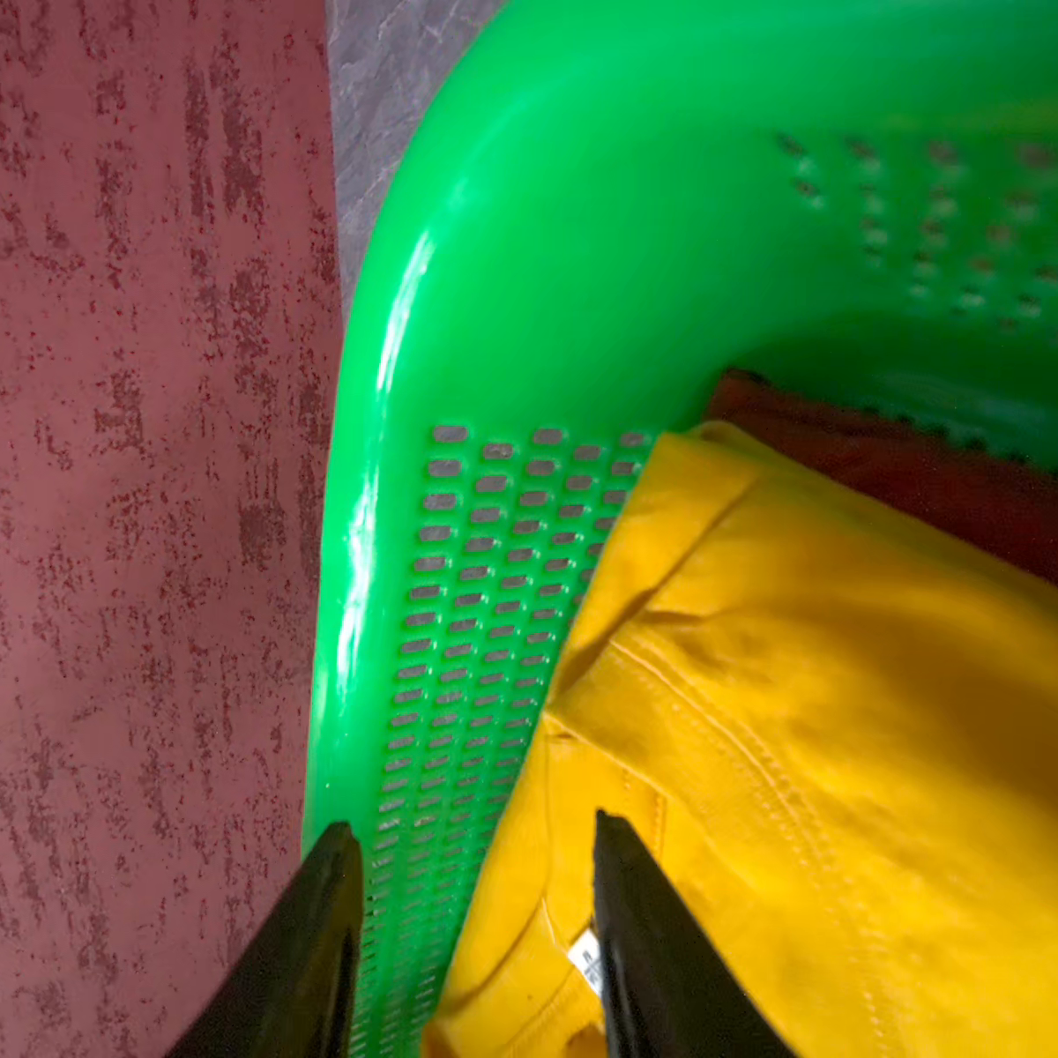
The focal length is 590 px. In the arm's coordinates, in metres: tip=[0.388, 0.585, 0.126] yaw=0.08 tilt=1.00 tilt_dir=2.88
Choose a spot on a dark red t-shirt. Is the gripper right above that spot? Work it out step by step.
Dark red t-shirt: at (1053, 531)
Where the gripper would land: (681, 752)
Error right in the image ≈ 0.045 m
Error up in the image ≈ 0.048 m
Image right, in the arm's axes = (cos(yaw), sin(yaw)) = (cos(0.08), sin(0.08)) = (0.997, 0.080)
Image up, in the arm's axes = (-sin(yaw), cos(yaw)) = (-0.080, 0.997)
Move = error right × image right + error up × image up = 0.045 × (0.997, 0.080) + 0.048 × (-0.080, 0.997) = (0.041, 0.051) m
New position = tip + move = (0.388, 0.585) + (0.041, 0.051) = (0.429, 0.636) m
Length of the move = √(0.041² + 0.051²) = 0.065 m
Lined up (within 0.02 m)? 0.065 ≥ 0.02, so no
